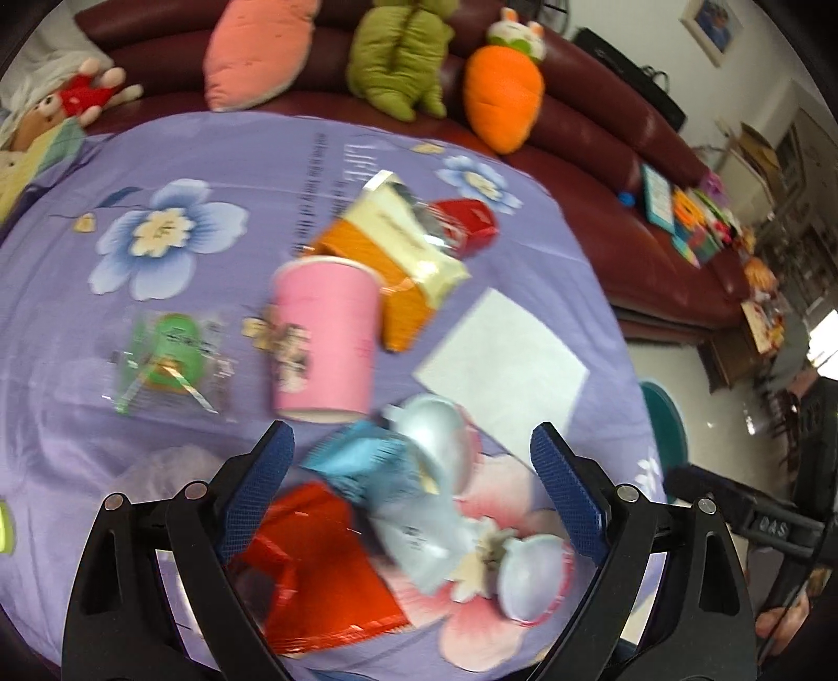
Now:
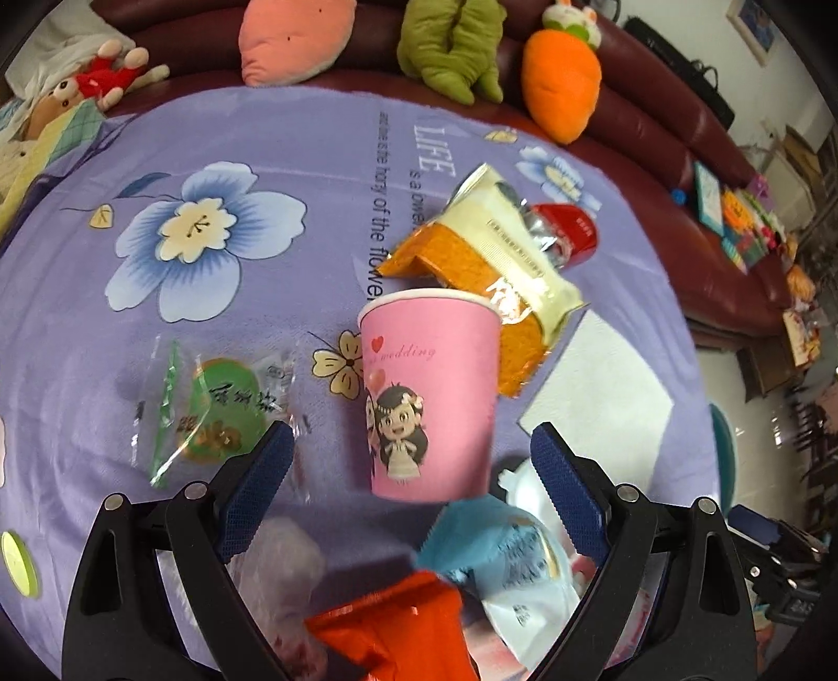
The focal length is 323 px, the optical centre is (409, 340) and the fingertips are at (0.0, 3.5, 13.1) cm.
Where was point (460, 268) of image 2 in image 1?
[355, 250]
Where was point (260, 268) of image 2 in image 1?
[210, 260]
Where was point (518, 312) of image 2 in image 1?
[404, 282]
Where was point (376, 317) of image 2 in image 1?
[281, 280]
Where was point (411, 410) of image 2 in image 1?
[302, 341]
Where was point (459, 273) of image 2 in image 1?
[354, 253]
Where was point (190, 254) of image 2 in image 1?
[158, 251]
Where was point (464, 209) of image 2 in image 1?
[361, 206]
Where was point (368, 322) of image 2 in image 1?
[276, 285]
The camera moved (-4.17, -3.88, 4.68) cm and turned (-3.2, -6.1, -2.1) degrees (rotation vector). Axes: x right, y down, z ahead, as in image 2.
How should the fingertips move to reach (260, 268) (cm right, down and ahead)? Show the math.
Match in image 1: (210, 260)
Lens distortion: too large to triangulate
Estimated depth ≈ 19.7 cm
Right of the camera ≈ -10.1 cm
Down from the camera ≈ -4.8 cm
Offset = (right, down, depth) - fingertips = (-10.1, -4.8, 19.7) - (0.0, 3.5, 13.1) = (-10.1, -8.3, 6.6) cm
Between the fingers? no
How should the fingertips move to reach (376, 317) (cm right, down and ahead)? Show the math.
Match in image 1: (281, 280)
Lens distortion: too large to triangulate
Estimated depth ≈ 13.8 cm
Right of the camera = (x - centre x) × depth / focal length = (376 - 409) × 13.8 / 323 = -1.4 cm
Down from the camera = (y - centre y) × depth / focal length = (317 - 340) × 13.8 / 323 = -1.0 cm
Offset = (right, down, depth) - fingertips = (-1.4, -1.0, 13.8) - (0.0, 3.5, 13.1) = (-1.4, -4.5, 0.7) cm
Between the fingers? no
